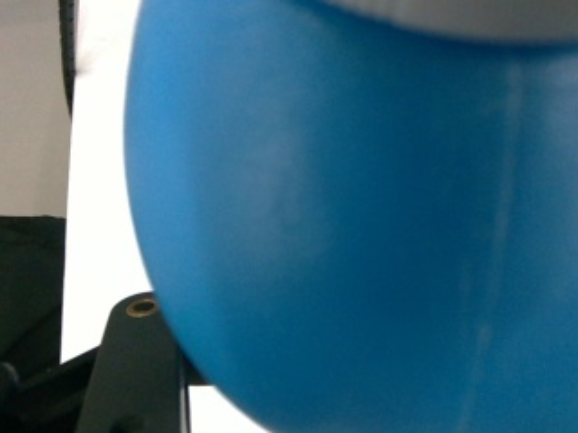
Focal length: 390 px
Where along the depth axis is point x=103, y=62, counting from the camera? 35.8 centimetres
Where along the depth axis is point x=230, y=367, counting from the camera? 6.7 centimetres
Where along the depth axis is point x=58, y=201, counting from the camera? 108.1 centimetres
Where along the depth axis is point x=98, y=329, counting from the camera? 25.3 centimetres
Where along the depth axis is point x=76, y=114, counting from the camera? 33.2 centimetres
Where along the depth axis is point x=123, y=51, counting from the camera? 36.5 centimetres
